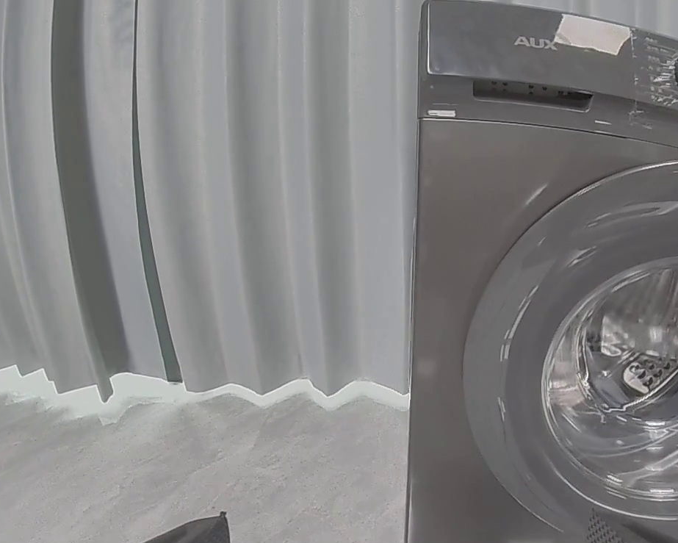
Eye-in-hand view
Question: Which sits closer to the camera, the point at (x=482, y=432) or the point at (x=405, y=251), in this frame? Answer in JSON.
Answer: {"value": "point at (x=482, y=432)"}

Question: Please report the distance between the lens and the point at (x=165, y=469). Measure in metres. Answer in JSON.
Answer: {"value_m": 0.844}

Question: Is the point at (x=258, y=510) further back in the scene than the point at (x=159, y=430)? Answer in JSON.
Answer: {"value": false}

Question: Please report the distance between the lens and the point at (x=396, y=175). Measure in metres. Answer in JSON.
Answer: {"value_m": 0.899}

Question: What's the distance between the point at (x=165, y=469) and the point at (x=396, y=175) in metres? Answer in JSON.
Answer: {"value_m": 0.914}

